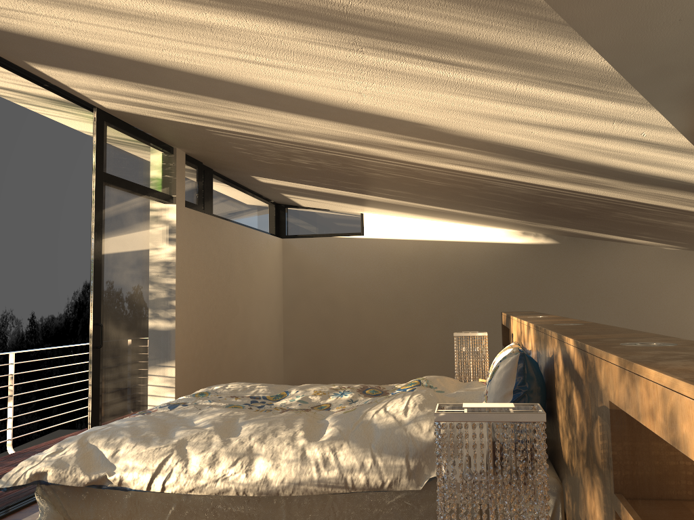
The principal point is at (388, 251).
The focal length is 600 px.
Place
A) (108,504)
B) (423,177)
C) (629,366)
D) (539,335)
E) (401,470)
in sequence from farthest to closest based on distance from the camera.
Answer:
(423,177) > (539,335) > (108,504) > (401,470) > (629,366)

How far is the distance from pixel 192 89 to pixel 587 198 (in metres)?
3.23

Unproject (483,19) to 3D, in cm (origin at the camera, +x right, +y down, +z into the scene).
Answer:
(33, -81, 210)

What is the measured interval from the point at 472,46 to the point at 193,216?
12.5ft

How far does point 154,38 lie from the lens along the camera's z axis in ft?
8.87

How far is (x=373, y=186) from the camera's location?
5.82m

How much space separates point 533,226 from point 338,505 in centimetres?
543

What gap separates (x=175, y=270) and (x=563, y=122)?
3.49m

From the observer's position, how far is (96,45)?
114 inches

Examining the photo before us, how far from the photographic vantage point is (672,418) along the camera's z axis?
0.94 m

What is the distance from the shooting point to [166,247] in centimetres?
503

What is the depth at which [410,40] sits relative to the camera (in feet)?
7.74

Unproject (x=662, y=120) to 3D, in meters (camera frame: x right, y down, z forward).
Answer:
(1.32, -0.63, 2.89)

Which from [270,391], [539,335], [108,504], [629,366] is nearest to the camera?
[629,366]

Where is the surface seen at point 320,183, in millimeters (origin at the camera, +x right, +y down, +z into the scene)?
(-693, -686, 6047)

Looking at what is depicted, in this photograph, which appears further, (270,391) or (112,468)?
(270,391)

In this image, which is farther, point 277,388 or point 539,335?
point 277,388

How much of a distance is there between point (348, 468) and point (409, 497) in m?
0.24

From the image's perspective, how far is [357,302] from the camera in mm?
7889

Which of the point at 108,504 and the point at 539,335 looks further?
the point at 539,335

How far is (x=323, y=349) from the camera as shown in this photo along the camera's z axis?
311 inches

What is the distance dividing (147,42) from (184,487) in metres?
1.95

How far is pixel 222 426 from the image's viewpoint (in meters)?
2.50
